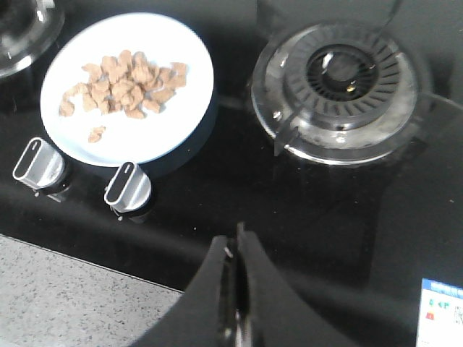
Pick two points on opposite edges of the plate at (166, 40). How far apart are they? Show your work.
Real size ≈ 19.1 cm
Edge pixels: (42, 89), (212, 89)
Apparent size = 212 - 42 = 170 px
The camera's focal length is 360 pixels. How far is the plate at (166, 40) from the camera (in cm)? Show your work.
Depth = focal length * real size / apparent size = 360 * 19.1 / 170 = 40.4 cm
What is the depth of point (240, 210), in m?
0.344
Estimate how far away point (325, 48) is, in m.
0.377
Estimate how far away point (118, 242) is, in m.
0.342
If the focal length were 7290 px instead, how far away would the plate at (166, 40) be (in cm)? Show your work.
Depth = focal length * real size / apparent size = 7290 * 19.1 / 170 = 819.1 cm
